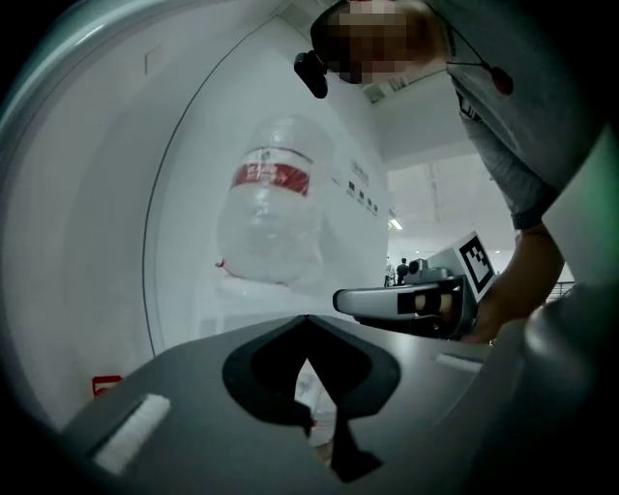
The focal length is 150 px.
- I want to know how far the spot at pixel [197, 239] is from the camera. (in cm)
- From the lens, the spot at pixel [197, 239] is about 35.4 cm away.
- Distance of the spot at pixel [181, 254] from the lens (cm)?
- The depth of the spot at pixel [181, 254] is 32.2 cm.
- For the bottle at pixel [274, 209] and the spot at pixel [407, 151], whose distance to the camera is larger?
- Measured from the camera, the farther of the bottle at pixel [274, 209] and the spot at pixel [407, 151] is the spot at pixel [407, 151].
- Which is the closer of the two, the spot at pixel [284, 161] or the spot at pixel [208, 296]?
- Between the spot at pixel [208, 296] and the spot at pixel [284, 161], the nearer to the camera turns out to be the spot at pixel [284, 161].
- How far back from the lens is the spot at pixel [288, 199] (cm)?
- The spot at pixel [288, 199] is at a depth of 29.1 cm.
